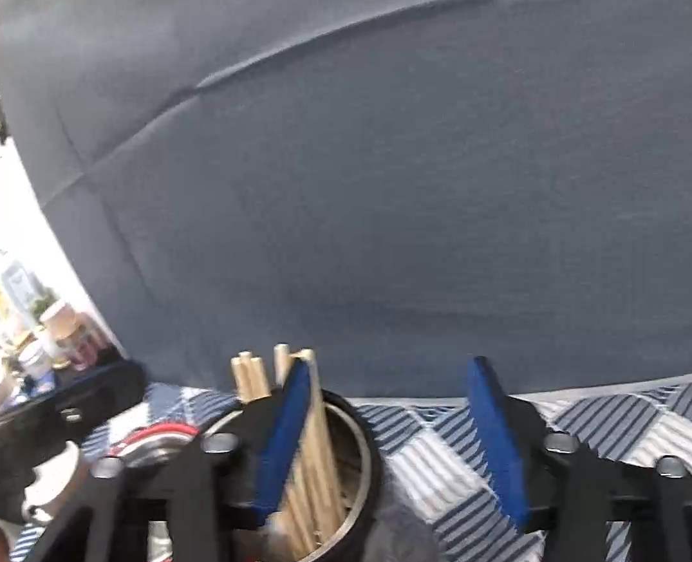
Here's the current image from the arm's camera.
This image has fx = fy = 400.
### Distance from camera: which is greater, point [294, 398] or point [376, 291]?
point [376, 291]

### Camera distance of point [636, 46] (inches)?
5.5

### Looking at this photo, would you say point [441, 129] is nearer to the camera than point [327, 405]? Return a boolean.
False

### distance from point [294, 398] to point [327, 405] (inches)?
3.0

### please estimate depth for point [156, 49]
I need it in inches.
9.4

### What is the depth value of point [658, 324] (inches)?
9.0

